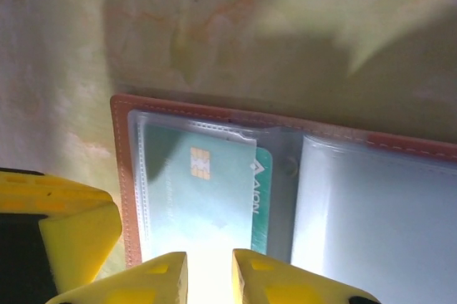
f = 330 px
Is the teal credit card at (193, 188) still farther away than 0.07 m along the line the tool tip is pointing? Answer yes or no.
no

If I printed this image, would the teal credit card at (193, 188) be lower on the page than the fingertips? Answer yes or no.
no

